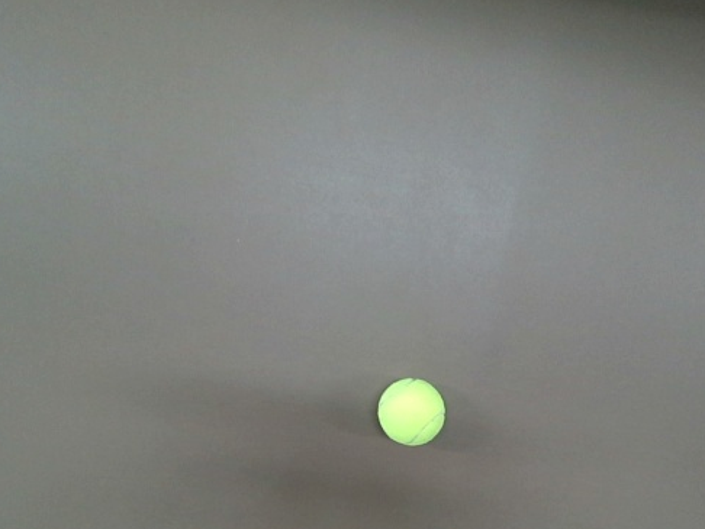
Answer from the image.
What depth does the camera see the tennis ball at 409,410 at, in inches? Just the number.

21.1

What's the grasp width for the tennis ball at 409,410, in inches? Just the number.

2.7

